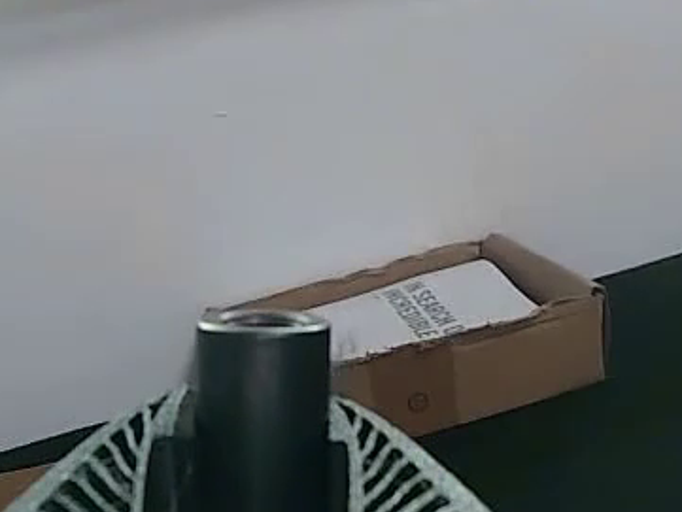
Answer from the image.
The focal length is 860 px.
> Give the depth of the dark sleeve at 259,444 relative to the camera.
roughly 12.2 cm
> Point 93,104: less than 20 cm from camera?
no
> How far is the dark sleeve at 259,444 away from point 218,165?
roughly 36.9 cm
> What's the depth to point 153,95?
roughly 45.6 cm
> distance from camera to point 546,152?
roughly 53.9 cm
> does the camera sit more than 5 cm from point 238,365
yes
